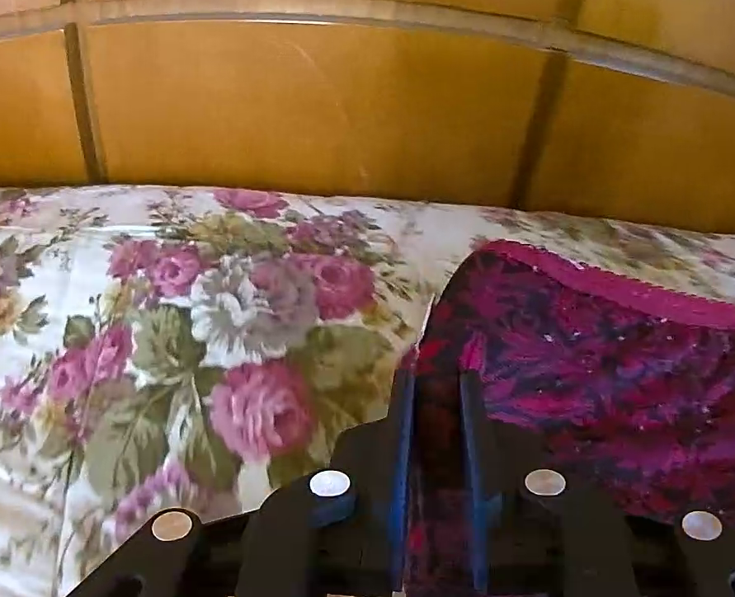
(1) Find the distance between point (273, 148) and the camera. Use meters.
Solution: 0.405 meters
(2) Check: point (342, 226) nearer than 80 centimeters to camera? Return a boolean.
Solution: True
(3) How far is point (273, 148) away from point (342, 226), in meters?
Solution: 0.107 meters
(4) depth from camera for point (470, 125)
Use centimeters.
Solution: 38.8 centimeters
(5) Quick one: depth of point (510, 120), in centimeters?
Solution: 38.3 centimeters
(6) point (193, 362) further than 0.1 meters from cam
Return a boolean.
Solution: True
